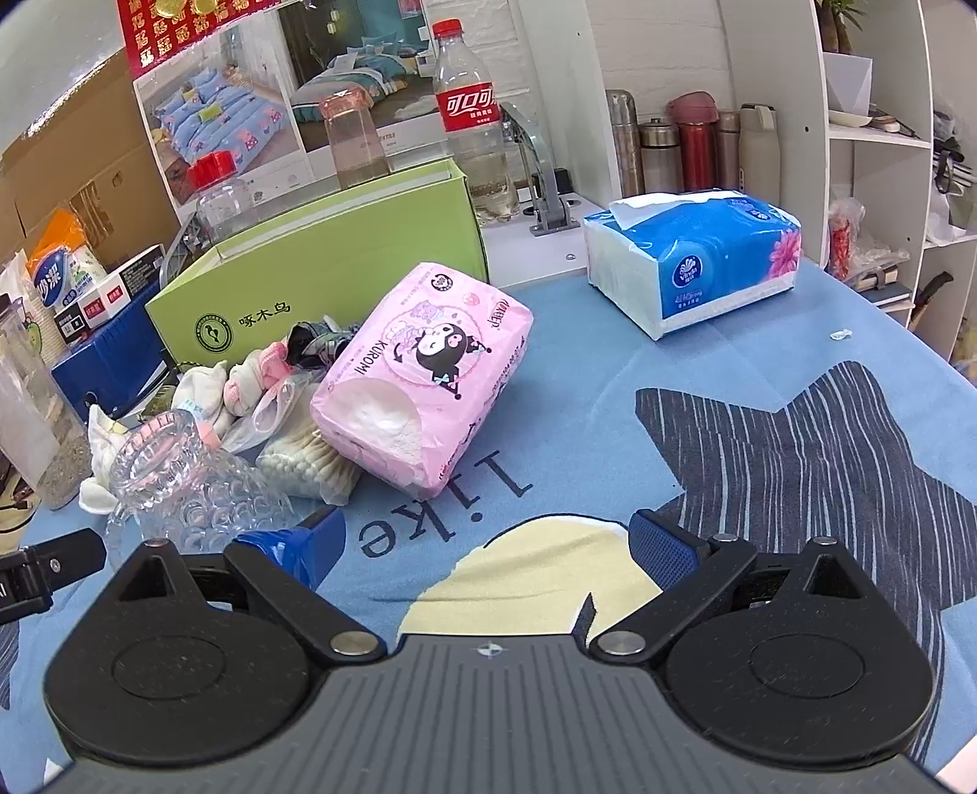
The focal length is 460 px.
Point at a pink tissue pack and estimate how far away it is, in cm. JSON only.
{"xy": [415, 384], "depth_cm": 20.0}
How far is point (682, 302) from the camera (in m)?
0.25
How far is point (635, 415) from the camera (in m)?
0.23
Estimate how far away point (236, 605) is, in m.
0.08
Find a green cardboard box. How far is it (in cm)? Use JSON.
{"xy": [334, 254], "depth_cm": 30.0}
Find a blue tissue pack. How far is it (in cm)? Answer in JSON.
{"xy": [683, 260], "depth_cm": 23.6}
